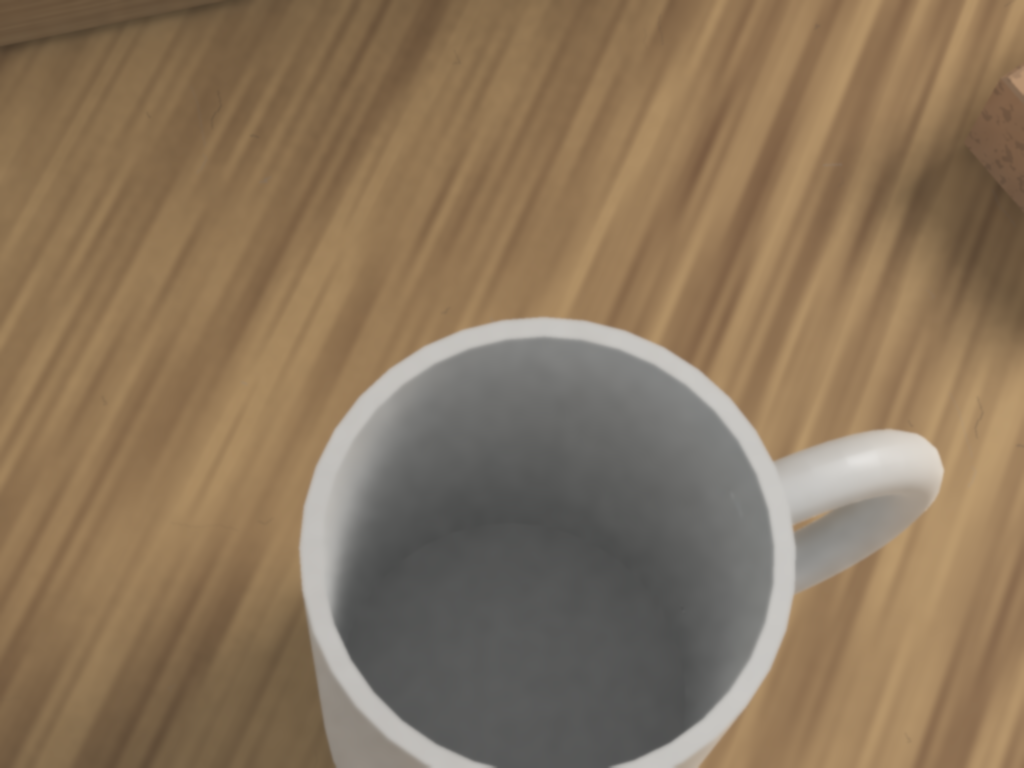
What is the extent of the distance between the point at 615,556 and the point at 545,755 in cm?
3.9

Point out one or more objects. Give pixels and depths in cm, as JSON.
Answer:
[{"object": "mug", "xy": [569, 552], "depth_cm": 38.5}]

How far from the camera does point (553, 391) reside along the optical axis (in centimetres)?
31.9

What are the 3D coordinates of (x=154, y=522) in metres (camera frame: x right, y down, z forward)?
(-0.067, 0.026, 0.386)

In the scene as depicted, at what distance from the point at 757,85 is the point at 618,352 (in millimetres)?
143

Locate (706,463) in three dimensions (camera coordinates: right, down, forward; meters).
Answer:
(0.029, 0.012, 0.312)

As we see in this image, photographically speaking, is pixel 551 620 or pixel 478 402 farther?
pixel 551 620

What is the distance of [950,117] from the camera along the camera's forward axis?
42.5 centimetres

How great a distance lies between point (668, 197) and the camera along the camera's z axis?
1.364 ft

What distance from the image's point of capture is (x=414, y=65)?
423 mm

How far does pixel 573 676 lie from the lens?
37.6cm

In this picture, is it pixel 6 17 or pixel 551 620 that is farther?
pixel 6 17

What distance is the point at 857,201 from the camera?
418 millimetres

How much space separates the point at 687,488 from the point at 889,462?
0.111 feet

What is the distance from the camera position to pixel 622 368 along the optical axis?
304 mm

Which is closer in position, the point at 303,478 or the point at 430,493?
the point at 430,493

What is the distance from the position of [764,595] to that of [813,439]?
0.360 feet

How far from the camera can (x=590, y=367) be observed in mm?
307
